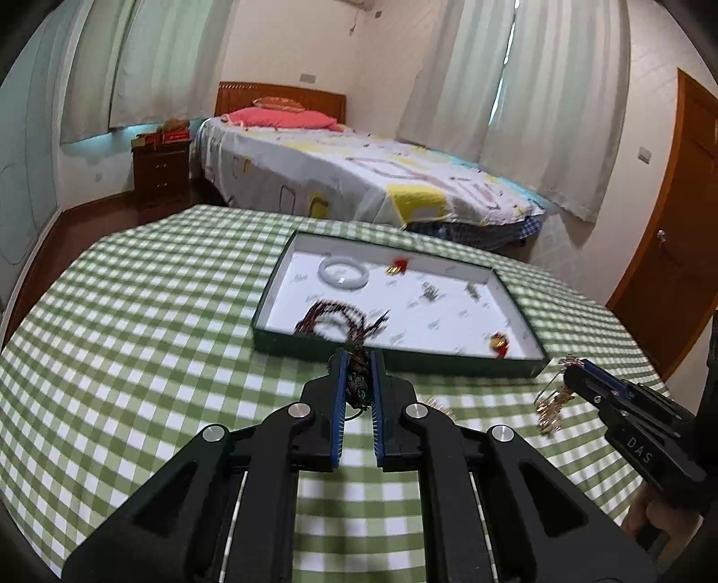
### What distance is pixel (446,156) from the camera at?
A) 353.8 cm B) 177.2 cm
B

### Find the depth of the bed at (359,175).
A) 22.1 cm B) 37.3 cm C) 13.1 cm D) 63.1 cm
D

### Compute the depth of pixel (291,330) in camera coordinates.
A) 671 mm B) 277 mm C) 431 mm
B

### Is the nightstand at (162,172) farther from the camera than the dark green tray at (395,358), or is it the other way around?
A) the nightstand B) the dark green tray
A

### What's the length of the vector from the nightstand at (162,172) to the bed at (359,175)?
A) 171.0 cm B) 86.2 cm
A

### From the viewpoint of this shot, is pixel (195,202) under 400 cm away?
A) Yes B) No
A

